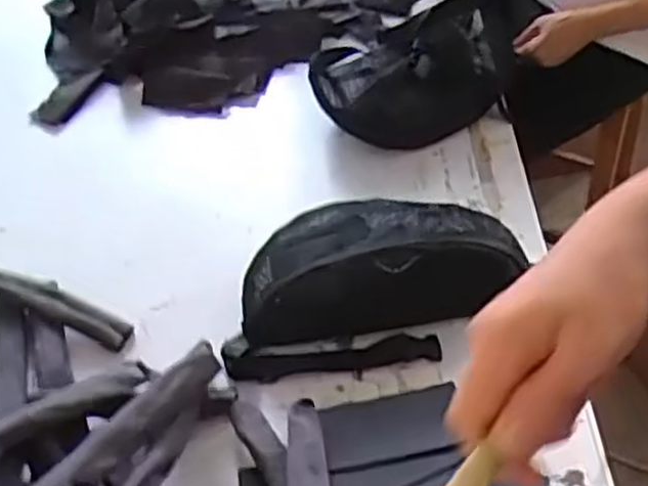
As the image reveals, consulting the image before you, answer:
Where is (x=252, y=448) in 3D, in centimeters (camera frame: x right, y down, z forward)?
(-6.3, 17.9, 69.7)

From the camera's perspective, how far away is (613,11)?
3.782 feet

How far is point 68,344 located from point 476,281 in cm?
41.2

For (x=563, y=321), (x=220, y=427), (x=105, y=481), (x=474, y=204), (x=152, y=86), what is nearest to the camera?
(x=563, y=321)

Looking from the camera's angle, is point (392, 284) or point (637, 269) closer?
point (637, 269)

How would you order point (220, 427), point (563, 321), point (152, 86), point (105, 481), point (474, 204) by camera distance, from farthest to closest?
point (152, 86), point (474, 204), point (220, 427), point (105, 481), point (563, 321)

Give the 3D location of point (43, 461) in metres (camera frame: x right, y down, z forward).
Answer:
(-0.245, 0.191, 0.687)

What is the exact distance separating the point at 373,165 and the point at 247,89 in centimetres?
22.3

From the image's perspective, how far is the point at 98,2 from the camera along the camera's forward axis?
1114 millimetres

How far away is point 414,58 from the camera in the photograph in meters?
0.976

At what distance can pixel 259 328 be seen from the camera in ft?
2.558

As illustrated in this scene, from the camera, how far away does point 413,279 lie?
0.772m

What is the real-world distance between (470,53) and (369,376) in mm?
463

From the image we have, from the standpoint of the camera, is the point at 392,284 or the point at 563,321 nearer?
the point at 563,321

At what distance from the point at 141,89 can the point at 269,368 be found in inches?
18.99

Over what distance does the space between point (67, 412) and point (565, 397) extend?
47.5cm

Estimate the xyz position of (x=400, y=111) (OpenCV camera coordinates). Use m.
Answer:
(0.095, -0.164, 0.999)

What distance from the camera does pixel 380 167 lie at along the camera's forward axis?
972 mm

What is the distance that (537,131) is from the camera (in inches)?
49.34

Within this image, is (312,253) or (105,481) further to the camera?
(312,253)

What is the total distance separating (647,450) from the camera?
0.660 meters

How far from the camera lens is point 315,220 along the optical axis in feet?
2.735

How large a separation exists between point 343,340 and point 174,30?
0.511 meters
